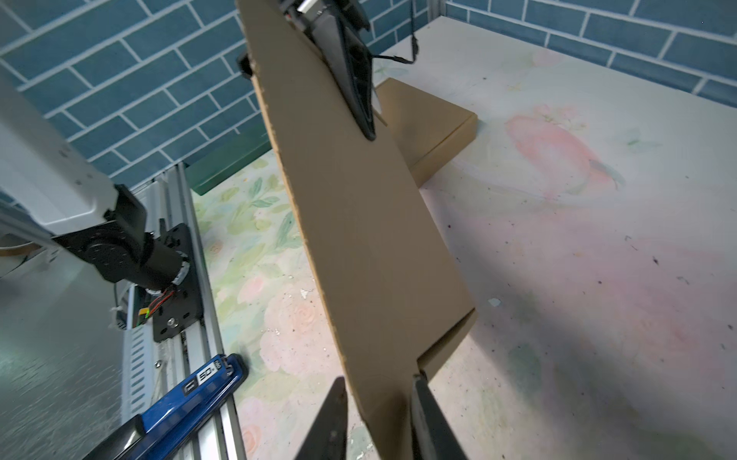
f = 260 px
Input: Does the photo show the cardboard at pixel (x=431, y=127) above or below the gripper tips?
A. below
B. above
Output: B.
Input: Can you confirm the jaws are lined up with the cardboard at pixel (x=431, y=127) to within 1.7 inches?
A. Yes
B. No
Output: B.
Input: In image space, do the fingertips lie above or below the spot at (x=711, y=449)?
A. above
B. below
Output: A.
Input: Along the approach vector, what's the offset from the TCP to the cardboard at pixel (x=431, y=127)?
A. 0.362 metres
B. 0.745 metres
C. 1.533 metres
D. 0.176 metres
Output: A.
